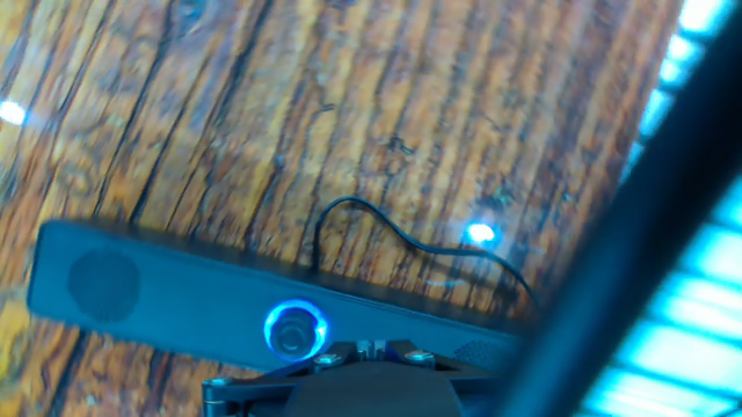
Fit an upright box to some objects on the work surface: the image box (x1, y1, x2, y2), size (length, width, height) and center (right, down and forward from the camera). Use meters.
1. black soundbar speaker: [28, 220, 521, 372]; [0.281, 0.063, 0.062]; [-0.058, 0.066, 0.334] m

